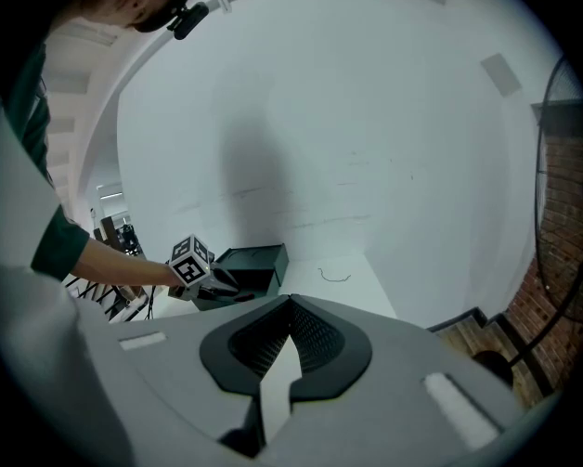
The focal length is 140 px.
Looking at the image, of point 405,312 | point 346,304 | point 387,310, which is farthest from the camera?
point 405,312

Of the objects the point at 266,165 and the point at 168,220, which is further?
the point at 168,220

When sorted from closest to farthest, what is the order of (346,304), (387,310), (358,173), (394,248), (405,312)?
1. (387,310)
2. (346,304)
3. (358,173)
4. (394,248)
5. (405,312)

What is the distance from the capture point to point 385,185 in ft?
1.280

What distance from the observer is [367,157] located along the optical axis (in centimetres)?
37.1

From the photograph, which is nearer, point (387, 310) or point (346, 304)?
point (387, 310)

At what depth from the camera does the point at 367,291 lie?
32.4cm

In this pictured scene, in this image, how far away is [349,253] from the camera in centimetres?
49.4

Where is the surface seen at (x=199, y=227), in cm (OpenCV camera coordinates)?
(-41.1, -2.2, 56.0)

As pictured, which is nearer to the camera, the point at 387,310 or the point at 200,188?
the point at 387,310

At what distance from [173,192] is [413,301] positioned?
124.5cm

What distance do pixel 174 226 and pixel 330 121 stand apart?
809 mm

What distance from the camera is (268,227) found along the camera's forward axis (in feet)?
1.670

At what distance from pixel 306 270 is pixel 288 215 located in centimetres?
20.0

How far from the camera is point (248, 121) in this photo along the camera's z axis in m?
0.379

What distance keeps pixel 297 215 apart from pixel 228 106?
46.8 centimetres

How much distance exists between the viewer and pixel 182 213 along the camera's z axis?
54.7 centimetres

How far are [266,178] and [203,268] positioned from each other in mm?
331

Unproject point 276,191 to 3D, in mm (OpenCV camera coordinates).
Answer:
(-52, -141, 458)

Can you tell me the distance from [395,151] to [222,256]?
0.710m

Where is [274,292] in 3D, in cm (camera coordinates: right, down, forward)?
(-4.8, 16.5, 37.2)

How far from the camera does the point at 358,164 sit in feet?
1.262

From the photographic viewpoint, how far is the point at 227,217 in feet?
1.706
